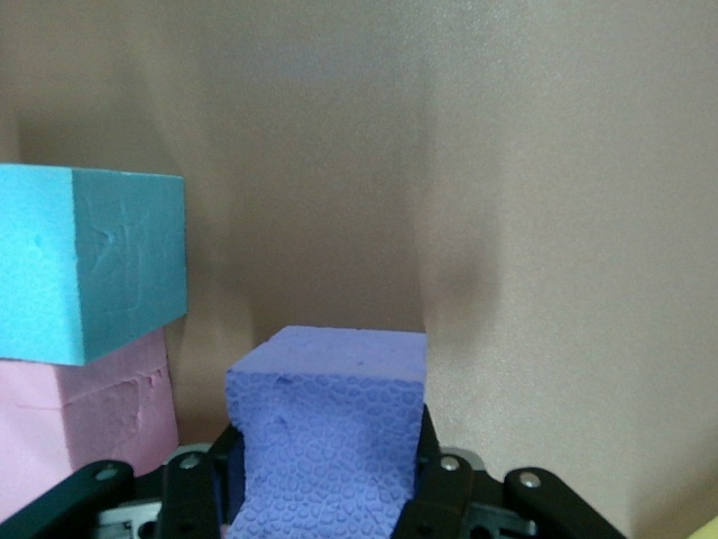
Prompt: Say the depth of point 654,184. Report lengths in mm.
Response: ~160 millimeters

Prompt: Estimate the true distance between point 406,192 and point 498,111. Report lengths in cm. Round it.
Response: ~4 centimeters

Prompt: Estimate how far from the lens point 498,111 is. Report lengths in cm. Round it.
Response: ~16 centimeters

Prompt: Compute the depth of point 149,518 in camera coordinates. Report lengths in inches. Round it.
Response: ~4 inches

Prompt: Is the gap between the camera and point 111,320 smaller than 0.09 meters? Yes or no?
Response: no

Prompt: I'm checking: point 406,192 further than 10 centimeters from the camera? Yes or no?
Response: yes

